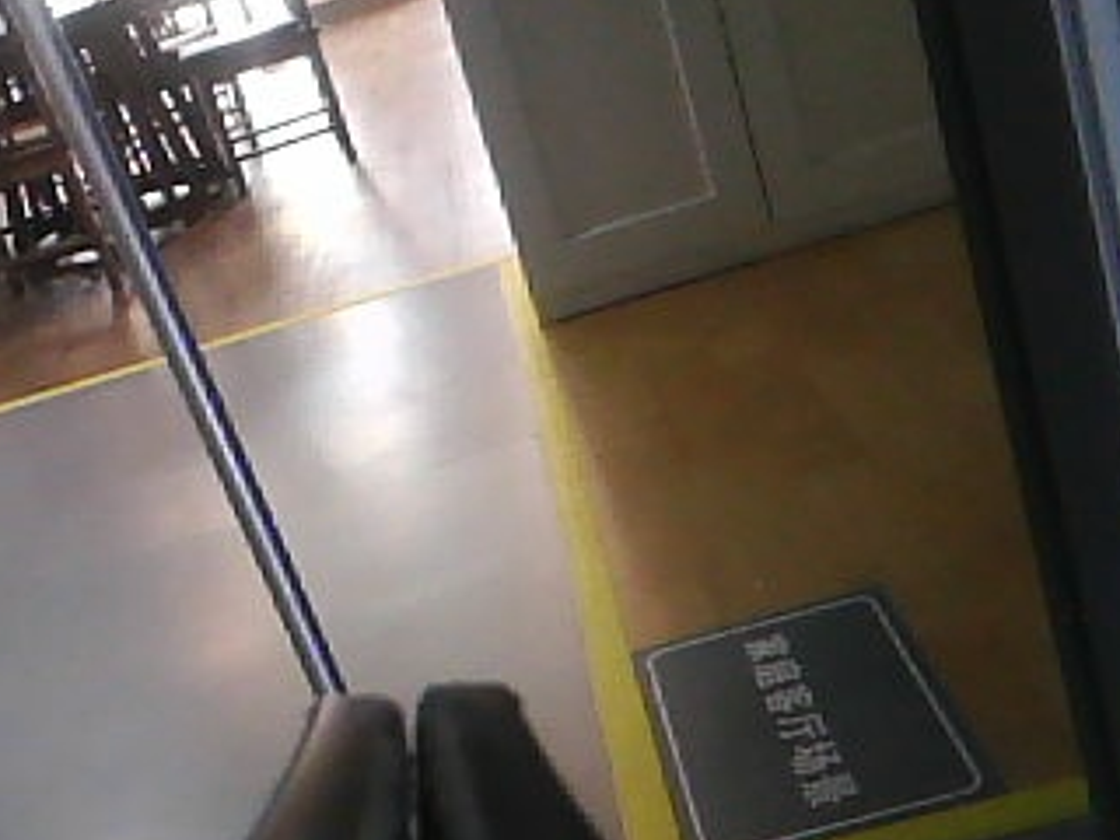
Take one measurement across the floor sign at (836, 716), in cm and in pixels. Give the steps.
Physical size ≈ 29.8 cm
Edge pixels: (667, 762), (938, 689)
Size in pixels = √((938 - 667)² + (762 - 689)²) = 281 px
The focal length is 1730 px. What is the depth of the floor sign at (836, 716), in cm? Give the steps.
Depth = focal length · physical size / size in pixels = 1730 · 29.8 / 281 = 183.5 cm
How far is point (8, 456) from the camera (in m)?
3.772
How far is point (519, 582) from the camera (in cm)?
241.9
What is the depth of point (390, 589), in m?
2.538
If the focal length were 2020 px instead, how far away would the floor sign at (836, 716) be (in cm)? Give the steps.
Depth = focal length · physical size / size in pixels = 2020 · 29.8 / 281 = 214.2 cm
